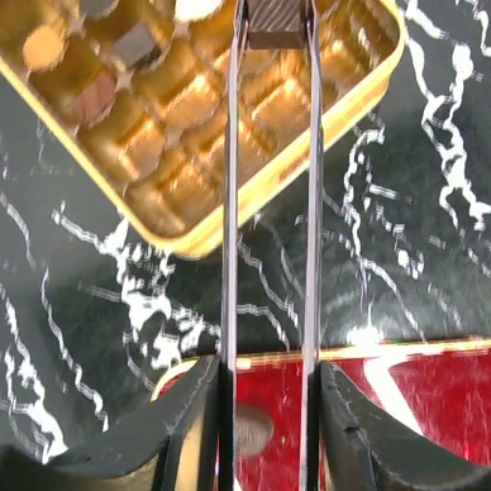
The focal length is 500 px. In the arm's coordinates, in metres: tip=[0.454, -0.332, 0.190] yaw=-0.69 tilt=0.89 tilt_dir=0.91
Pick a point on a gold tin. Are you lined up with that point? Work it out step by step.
Gold tin: at (125, 81)
Where the gripper would land if lowered vertically: (283, 343)
Offset right in the picture ≈ -0.088 m
Offset up in the picture ≈ 0.145 m
Picture right, in the arm's axes = (cos(yaw), sin(yaw)) = (cos(-0.69), sin(-0.69)) = (0.771, -0.637)
Picture up, in the arm's axes = (-sin(yaw), cos(yaw)) = (0.637, 0.771)
Move = offset right × picture right + offset up × picture up = -0.088 × (0.771, -0.637) + 0.145 × (0.637, 0.771) = (0.025, 0.168) m
Target = tip + move = (0.454, -0.332) + (0.025, 0.168) = (0.479, -0.164) m
Distance to move = √(0.025² + 0.168²) = 0.170 m
Lined up (within 0.02 m)? 0.170 ≥ 0.02, so no
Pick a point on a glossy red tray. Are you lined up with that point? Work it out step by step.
Glossy red tray: at (473, 395)
Where the gripper would land if lowered vertically: (283, 343)
Offset right in the picture ≈ 0.121 m
Offset up in the picture ≈ -0.031 m
Picture right, in the arm's axes = (cos(yaw), sin(yaw)) = (cos(-0.69), sin(-0.69)) = (0.771, -0.637)
Picture up, in the arm's axes = (-sin(yaw), cos(yaw)) = (0.637, 0.771)
Move = offset right × picture right + offset up × picture up = 0.121 × (0.771, -0.637) + (-0.031) × (0.637, 0.771) = (0.074, -0.101) m
Target = tip + move = (0.454, -0.332) + (0.074, -0.101) = (0.528, -0.433) m
Distance to move = √(0.074² + (-0.101)²) = 0.125 m
Lined up (within 0.02 m)? 0.125 ≥ 0.02, so no
